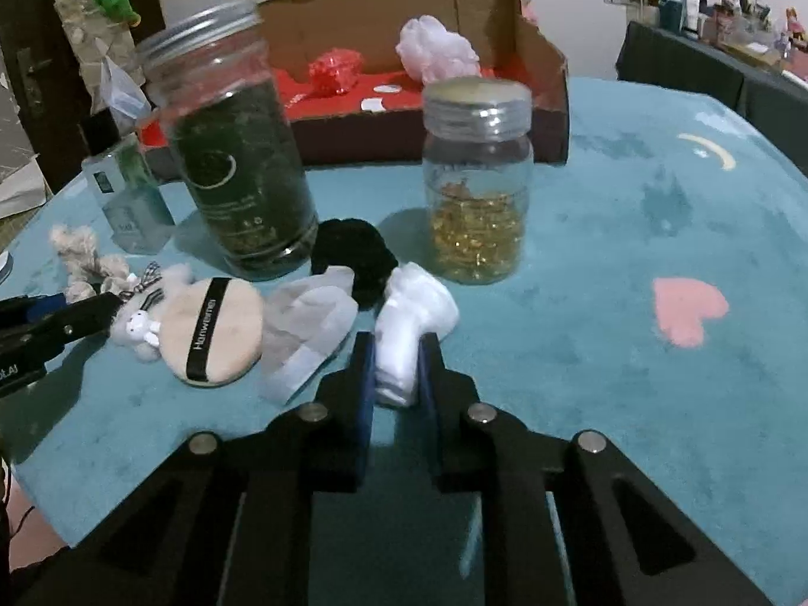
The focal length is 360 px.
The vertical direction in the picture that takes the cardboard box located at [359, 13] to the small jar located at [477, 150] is down.
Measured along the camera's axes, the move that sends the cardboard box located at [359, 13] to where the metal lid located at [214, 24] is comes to 2.0 centimetres to the left, 22.1 centimetres down and 28.9 centimetres back.
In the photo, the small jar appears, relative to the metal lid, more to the right.
